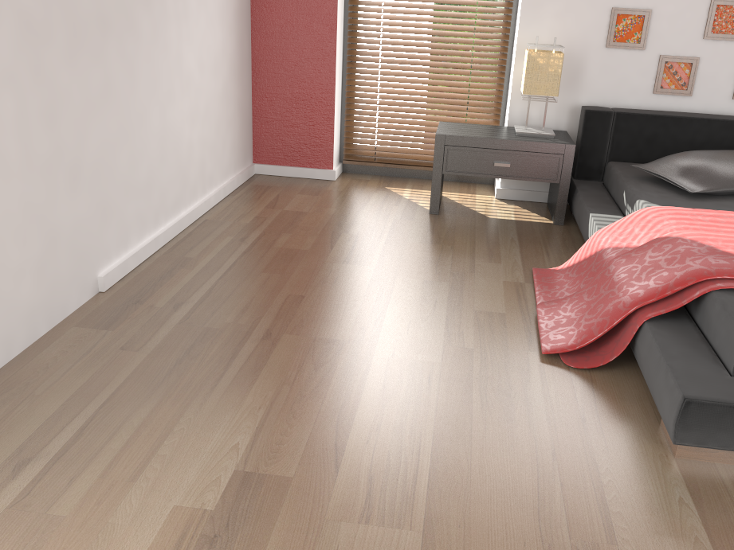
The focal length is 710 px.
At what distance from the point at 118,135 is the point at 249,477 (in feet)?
5.02

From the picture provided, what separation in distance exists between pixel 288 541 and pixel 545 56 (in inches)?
110

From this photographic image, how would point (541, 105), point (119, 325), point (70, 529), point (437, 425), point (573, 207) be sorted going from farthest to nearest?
point (541, 105) → point (573, 207) → point (119, 325) → point (437, 425) → point (70, 529)

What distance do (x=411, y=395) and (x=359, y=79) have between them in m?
2.74

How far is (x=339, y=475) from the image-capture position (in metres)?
1.69

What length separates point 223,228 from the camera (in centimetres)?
336

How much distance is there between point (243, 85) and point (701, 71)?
2.49 meters

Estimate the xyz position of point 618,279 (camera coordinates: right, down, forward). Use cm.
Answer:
(85, 2, 237)

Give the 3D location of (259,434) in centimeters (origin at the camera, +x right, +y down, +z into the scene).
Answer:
(-28, 41, 183)

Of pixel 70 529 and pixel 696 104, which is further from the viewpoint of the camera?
pixel 696 104

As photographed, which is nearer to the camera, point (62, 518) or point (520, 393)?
point (62, 518)

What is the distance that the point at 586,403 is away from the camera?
6.69 feet

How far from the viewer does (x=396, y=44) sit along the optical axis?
13.5ft

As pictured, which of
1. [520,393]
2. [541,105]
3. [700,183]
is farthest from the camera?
[541,105]

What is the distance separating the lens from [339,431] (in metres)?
1.86

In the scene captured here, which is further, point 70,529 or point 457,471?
point 457,471

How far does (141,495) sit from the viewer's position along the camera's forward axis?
1.60m

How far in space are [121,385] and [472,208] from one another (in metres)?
2.33

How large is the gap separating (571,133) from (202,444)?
114 inches

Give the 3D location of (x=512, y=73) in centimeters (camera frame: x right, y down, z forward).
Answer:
(81, -113, 393)

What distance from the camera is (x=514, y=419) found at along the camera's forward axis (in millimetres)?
1945

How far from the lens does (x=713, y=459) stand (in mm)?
1794

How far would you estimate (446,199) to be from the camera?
4010 mm
